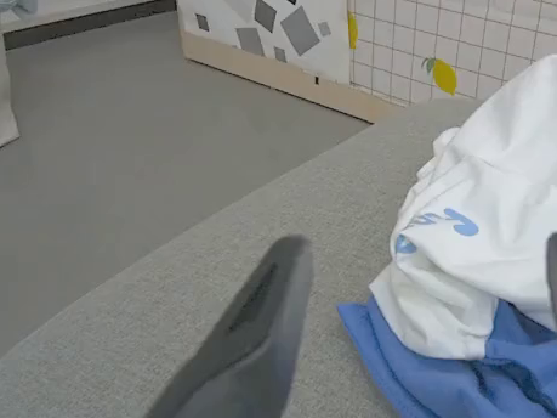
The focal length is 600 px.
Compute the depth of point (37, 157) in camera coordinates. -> 1.4 m.
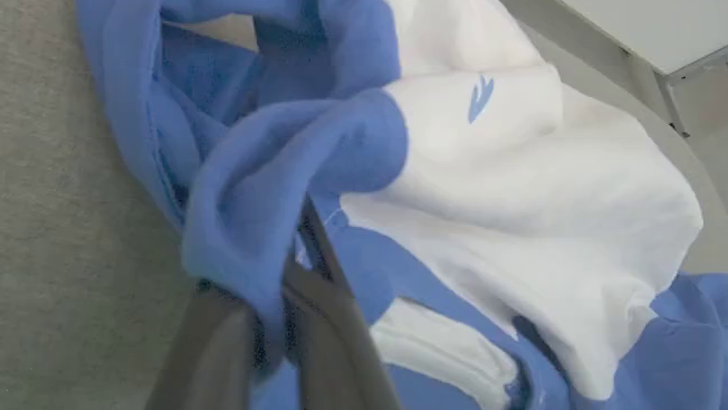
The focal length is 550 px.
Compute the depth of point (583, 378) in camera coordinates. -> 0.3 m.
